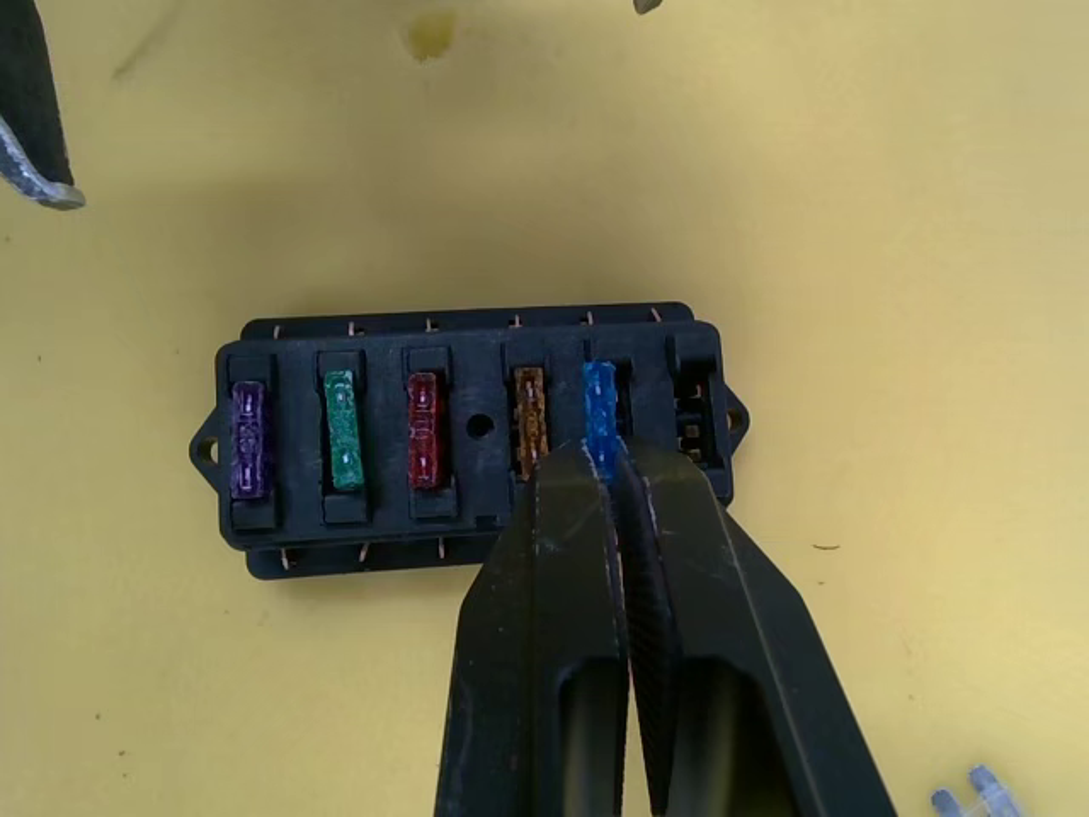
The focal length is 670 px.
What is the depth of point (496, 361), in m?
0.12
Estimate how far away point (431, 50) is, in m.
0.15
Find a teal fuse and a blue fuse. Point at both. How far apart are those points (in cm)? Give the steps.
Teal fuse: pixel (346, 460), depth ≈ 11.2 cm
Blue fuse: pixel (599, 375), depth ≈ 11.2 cm
Difference in the image plane ≈ 4.5 cm
Depth difference = 11.2 - 11.2 = 0.0 cm
Distance = √(difference in the image plane² + depth difference²) = √(4.5² + 0.0²) = 4.5 cm
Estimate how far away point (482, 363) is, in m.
0.12
